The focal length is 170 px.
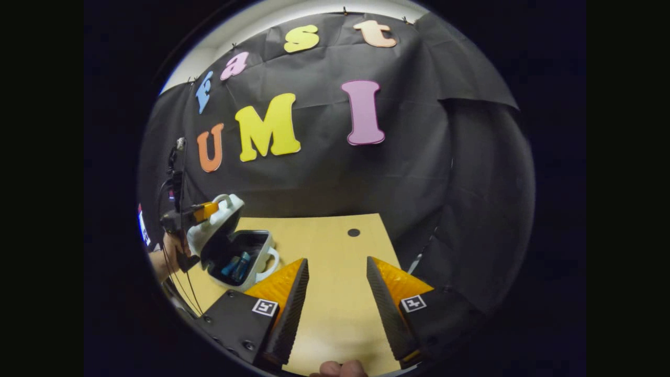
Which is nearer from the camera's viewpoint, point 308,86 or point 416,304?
point 416,304

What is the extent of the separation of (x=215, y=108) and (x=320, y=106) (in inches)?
23.77

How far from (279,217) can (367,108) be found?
2.554ft

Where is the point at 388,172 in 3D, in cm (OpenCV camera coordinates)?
(27.3, -17.8, 78.7)

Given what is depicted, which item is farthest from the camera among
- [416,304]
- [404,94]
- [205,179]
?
[205,179]

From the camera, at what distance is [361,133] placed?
0.70 metres

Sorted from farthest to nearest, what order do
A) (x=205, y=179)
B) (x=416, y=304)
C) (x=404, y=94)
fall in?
(x=205, y=179)
(x=404, y=94)
(x=416, y=304)

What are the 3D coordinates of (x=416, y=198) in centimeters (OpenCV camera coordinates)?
(45.3, -3.6, 84.9)

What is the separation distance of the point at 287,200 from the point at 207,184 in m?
0.56

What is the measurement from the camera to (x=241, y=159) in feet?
2.58

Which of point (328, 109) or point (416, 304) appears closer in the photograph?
point (416, 304)

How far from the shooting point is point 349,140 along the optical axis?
0.72m

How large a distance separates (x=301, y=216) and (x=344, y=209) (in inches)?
9.26

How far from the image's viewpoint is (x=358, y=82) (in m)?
0.59

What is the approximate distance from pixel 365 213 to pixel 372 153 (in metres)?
0.35

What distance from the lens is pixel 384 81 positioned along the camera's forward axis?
1.885ft

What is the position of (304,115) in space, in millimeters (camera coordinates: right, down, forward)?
(-126, -462, 686)

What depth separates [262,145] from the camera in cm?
75.6

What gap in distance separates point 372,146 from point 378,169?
13.0 cm

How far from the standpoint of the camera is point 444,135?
673 millimetres

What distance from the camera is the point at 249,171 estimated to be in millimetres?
814

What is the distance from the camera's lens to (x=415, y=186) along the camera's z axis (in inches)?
31.93
